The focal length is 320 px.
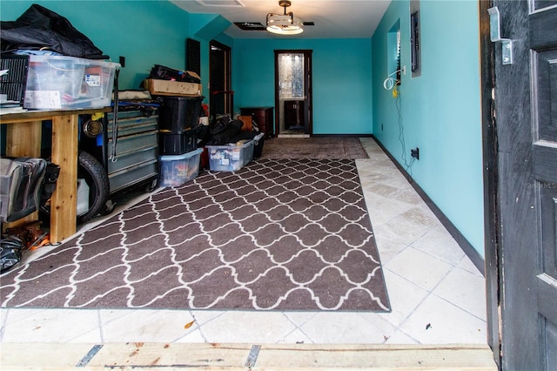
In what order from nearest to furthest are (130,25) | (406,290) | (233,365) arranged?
(233,365), (406,290), (130,25)

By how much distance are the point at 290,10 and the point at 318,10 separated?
0.46 metres

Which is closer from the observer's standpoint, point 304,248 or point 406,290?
point 406,290

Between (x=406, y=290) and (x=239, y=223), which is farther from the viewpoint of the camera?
(x=239, y=223)

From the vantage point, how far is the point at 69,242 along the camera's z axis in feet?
6.75

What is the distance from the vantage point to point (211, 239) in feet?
6.95

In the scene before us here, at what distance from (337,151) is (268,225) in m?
3.50

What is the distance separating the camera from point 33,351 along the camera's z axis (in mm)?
1111

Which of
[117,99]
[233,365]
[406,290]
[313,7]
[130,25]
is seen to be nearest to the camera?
[233,365]

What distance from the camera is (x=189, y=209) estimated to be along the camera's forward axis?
2719mm

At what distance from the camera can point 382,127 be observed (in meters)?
5.86

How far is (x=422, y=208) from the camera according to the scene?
2.62m

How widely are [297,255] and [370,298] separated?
1.75 ft

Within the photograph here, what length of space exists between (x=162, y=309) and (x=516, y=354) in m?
1.26

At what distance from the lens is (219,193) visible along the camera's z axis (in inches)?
125

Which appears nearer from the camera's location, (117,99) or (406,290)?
(406,290)

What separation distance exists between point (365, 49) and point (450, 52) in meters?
5.81

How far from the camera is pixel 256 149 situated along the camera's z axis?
499 cm

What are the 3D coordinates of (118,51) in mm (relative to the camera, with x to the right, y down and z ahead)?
(-1638, -1370, 3330)

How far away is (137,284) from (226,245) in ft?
1.92

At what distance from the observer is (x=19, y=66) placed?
1816 millimetres

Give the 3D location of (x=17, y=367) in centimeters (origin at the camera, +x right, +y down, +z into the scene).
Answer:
(-83, 58, 103)

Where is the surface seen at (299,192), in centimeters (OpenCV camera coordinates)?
(21, 7, 319)
